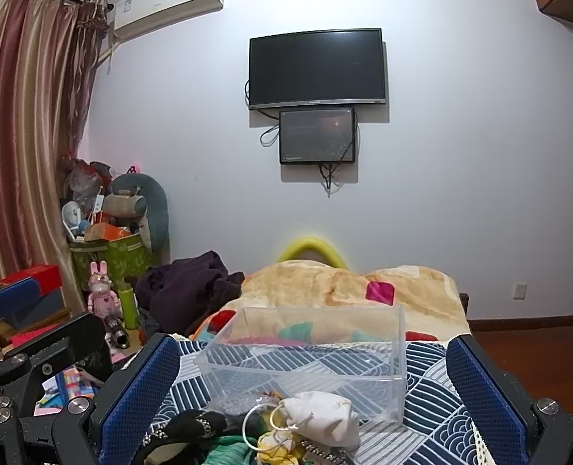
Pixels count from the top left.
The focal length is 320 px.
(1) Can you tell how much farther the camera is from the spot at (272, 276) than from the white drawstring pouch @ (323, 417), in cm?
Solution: 78
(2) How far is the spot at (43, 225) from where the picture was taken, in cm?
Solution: 148
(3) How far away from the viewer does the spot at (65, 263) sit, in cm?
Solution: 156
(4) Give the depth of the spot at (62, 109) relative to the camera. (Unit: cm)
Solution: 169
